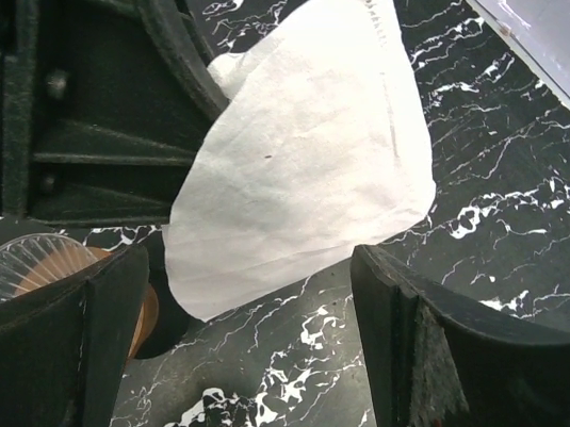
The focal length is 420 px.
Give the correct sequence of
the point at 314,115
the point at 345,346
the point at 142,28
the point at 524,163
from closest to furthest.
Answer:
the point at 142,28
the point at 314,115
the point at 345,346
the point at 524,163

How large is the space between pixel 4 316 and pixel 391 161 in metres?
0.104

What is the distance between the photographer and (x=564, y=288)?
1.410 feet

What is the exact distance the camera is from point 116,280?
11.5 centimetres

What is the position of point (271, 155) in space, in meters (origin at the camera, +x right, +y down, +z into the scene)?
(-0.004, -0.016, 0.115)

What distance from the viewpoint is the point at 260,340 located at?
42.4cm

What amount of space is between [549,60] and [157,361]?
0.551m

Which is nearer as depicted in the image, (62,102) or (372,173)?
(62,102)

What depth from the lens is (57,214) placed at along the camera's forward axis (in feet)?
0.362

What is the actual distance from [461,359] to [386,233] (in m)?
0.084

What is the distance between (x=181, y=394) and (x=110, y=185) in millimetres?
351

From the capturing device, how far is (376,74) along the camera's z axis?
10.7cm

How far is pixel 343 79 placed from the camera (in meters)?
0.105

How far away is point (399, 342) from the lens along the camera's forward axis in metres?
0.101

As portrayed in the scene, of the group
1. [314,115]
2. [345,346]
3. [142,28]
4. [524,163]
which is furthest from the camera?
[524,163]

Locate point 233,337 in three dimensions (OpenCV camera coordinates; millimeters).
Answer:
(-52, 125, 426)

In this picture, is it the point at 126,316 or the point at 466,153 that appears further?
the point at 466,153

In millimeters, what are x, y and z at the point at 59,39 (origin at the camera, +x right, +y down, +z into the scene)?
(-49, -37, 87)

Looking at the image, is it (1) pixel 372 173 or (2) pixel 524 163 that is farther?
(2) pixel 524 163

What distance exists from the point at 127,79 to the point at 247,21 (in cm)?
47.0

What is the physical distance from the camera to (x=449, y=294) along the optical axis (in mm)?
98

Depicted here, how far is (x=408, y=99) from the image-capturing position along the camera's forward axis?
4.55 inches

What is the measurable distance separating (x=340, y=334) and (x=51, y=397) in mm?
369
